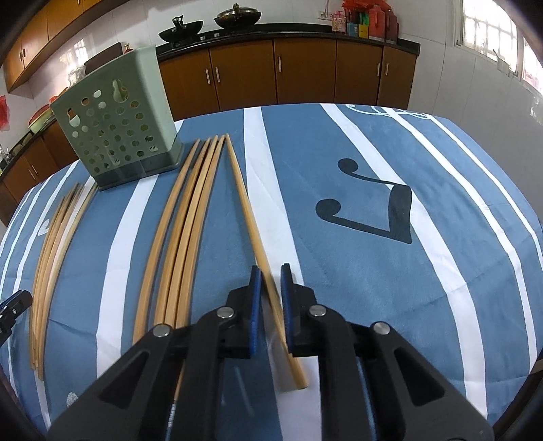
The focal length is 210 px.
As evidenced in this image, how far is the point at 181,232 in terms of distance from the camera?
0.505ft

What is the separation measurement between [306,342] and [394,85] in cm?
183.1

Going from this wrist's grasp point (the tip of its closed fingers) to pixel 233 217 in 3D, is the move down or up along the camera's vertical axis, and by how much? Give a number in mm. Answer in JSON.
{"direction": "up", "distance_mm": 39}

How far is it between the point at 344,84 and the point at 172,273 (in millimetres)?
1544

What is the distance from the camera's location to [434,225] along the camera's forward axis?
146 millimetres

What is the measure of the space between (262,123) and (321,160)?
116 millimetres

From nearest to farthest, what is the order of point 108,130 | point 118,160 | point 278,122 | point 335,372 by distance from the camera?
1. point 335,372
2. point 108,130
3. point 118,160
4. point 278,122

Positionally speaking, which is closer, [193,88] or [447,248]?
[447,248]

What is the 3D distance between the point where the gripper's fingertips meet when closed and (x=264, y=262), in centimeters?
1.3

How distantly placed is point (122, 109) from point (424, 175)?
13.05 inches

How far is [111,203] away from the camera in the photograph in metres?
0.19

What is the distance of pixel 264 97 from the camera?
1.18 metres

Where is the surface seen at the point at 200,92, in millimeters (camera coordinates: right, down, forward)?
(-432, -798, 1056)

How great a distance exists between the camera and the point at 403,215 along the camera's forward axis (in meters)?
0.15

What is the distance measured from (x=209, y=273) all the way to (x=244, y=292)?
4.9 cm

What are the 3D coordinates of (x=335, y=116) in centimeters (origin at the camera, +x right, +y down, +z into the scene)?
(10.0, -16.2, 28.3)

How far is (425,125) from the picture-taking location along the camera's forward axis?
0.29 metres

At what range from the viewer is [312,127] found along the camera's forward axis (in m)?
0.26

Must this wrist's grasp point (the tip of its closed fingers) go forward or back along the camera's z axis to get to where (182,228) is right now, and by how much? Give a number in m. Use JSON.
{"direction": "forward", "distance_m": 0.027}

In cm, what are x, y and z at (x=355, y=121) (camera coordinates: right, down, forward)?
(12.8, -15.2, 27.3)

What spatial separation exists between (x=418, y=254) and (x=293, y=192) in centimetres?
11.7

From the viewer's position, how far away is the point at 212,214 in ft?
0.55

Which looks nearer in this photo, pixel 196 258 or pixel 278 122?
pixel 196 258

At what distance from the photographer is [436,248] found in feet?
0.43

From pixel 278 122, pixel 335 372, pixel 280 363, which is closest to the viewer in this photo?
pixel 335 372

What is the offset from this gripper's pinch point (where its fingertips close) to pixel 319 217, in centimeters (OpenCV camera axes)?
(3.7, -3.9, 2.9)
